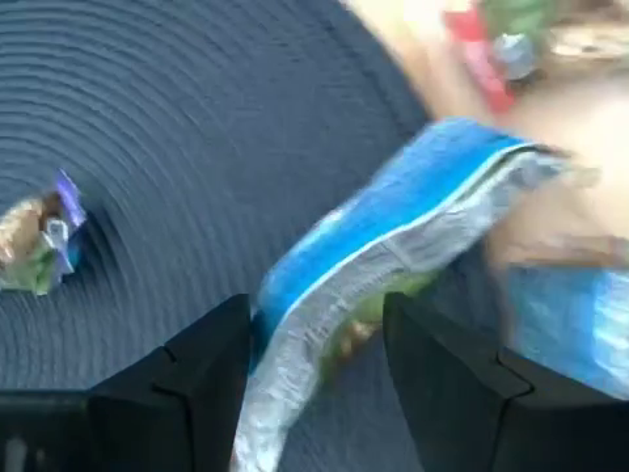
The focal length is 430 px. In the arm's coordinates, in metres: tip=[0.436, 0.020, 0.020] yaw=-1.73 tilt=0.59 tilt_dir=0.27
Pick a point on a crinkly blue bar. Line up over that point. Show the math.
Crinkly blue bar: at (383, 264)
Spot straight below the gripper: (319, 314)
Error right in the picture ≈ 0.016 m
Error up in the picture ≈ 0.013 m
Picture right, in the arm's axes = (cos(yaw), sin(yaw)) = (cos(-1.73), sin(-1.73)) = (-0.159, -0.987)
Picture up, in the arm's axes = (-sin(yaw), cos(yaw)) = (0.987, -0.159)
Move = error right × picture right + error up × picture up = 0.016 × (-0.159, -0.987) + 0.013 × (0.987, -0.159) = (0.010, -0.018) m
Goal = tip + move = (0.436, 0.020) + (0.010, -0.018) = (0.446, 0.002) m
Length of the move = √(0.010² + (-0.018)²) = 0.021 m
Lined up before the move (within 0.02 m)? 0.021 ≥ 0.02, so no
